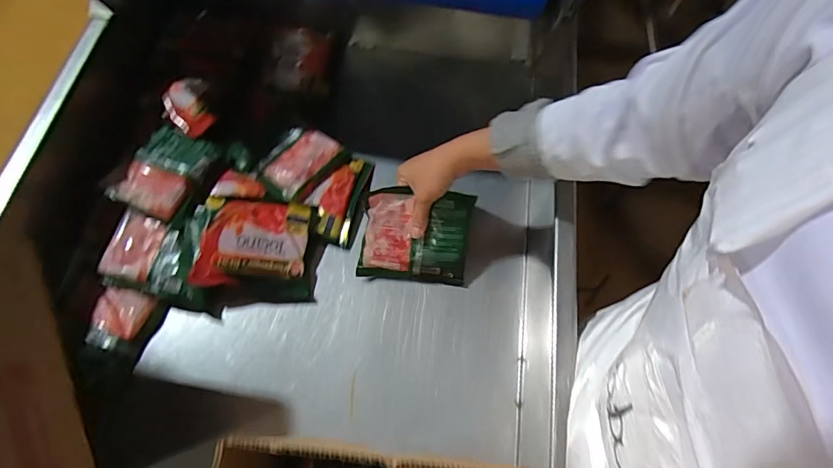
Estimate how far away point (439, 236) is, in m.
0.607
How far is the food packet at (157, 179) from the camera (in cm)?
62.7
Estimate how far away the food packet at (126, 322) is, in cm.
58.0
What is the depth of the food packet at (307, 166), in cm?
68.0
